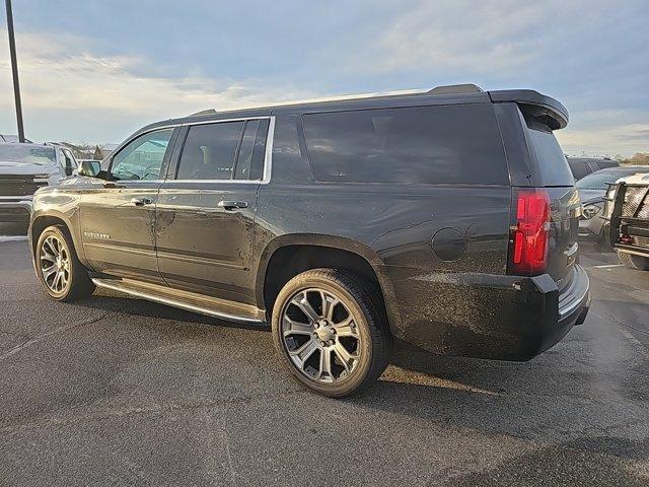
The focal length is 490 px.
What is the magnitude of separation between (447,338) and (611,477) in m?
0.98

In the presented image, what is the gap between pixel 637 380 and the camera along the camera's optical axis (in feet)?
11.1

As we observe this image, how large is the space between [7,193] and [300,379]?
956 centimetres

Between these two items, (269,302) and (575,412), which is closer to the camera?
(575,412)

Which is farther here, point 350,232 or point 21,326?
point 21,326

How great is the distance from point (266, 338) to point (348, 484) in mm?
1956

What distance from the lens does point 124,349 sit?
380cm

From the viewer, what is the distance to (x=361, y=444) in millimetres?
2568

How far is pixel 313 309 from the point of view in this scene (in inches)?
126

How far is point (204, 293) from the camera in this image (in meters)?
3.83

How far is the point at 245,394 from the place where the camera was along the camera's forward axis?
10.2ft

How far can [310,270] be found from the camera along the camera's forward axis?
321 centimetres

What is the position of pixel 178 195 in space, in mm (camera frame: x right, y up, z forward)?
(-1129, 374, 3797)

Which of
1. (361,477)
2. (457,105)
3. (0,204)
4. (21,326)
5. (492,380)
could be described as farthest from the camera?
(0,204)

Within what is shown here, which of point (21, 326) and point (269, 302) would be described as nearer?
point (269, 302)

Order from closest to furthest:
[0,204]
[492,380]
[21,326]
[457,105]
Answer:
[457,105] < [492,380] < [21,326] < [0,204]

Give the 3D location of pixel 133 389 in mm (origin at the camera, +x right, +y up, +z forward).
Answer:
(-1231, -937, 3150)

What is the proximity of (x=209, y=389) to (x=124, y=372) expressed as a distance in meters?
0.68

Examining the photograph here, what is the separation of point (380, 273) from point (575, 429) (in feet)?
4.54

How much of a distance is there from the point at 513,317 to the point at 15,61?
18.0m

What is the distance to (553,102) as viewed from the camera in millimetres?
2846

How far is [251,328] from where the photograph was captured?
429cm

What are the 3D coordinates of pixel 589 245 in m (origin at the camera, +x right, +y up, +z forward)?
(4.82, -0.03, 8.90)
